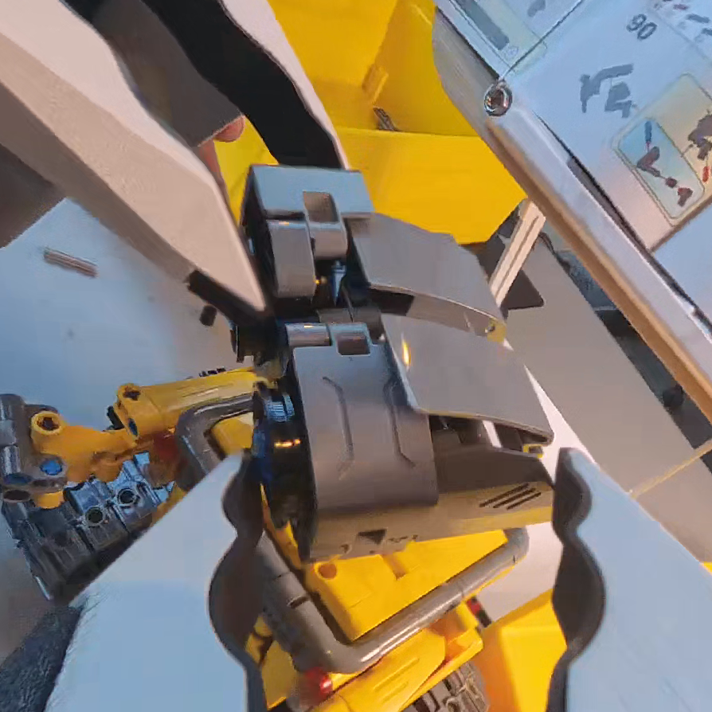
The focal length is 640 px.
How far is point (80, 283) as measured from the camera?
1.168 feet

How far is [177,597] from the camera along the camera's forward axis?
0.088 meters

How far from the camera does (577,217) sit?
0.896 ft

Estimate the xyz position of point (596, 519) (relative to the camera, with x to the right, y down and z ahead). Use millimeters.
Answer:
(42, 29, 102)

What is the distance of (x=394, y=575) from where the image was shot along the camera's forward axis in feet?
0.520

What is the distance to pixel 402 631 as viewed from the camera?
0.495ft

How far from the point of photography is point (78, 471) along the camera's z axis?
0.603 ft

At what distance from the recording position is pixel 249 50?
0.546ft

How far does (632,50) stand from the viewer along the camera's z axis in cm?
28.0

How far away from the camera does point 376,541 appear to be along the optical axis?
0.129 m
